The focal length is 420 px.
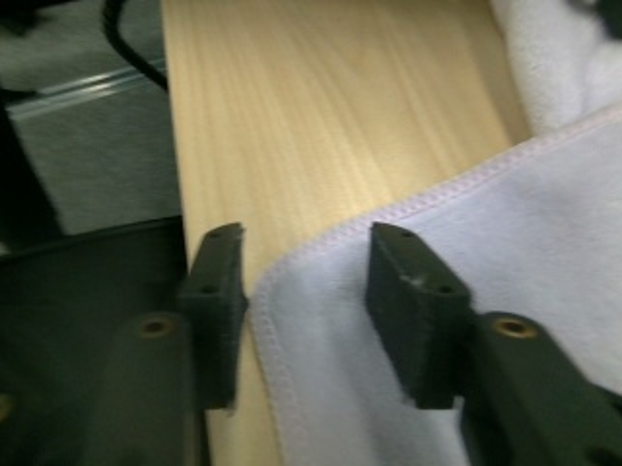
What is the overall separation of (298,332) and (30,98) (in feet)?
4.448

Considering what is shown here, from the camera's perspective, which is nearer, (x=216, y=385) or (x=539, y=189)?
(x=216, y=385)

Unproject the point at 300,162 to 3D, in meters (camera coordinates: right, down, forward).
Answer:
(-0.004, -0.024, 0.145)

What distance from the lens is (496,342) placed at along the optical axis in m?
0.068

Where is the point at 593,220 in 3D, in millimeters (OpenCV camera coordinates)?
(83, -4, 133)

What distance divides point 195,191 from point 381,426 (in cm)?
9.1

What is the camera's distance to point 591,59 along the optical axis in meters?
0.165

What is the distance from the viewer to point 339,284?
0.364ft

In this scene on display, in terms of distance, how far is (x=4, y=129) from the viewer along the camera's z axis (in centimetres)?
26.9

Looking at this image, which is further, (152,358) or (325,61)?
(325,61)

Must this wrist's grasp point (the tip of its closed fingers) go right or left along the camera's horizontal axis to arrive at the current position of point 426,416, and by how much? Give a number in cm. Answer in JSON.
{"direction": "right", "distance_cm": 2.6}

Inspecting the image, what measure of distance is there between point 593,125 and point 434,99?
50 millimetres

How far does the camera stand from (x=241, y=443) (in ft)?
0.332

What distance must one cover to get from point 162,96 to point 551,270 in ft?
3.816

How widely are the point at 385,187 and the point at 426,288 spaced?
0.070 metres

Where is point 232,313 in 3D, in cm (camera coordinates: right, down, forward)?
(-1.5, 1.6, 8.1)

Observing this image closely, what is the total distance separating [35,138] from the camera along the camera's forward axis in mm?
1050

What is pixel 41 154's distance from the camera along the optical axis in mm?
1023

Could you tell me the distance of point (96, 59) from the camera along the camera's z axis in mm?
1193

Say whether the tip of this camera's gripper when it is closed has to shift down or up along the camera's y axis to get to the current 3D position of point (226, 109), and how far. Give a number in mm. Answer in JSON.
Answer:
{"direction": "up", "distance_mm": 55}

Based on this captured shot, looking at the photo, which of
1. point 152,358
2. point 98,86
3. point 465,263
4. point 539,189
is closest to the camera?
point 152,358

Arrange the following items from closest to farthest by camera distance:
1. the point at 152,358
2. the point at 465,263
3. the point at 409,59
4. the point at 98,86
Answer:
the point at 152,358 → the point at 465,263 → the point at 409,59 → the point at 98,86

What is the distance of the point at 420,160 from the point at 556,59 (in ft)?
0.221

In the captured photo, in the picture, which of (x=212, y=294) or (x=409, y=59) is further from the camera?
(x=409, y=59)

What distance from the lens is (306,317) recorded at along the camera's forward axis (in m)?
0.116

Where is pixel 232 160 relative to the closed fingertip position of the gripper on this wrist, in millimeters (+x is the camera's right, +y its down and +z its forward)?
(-25, -34, 33)

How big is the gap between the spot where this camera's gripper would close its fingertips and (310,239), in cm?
2.0
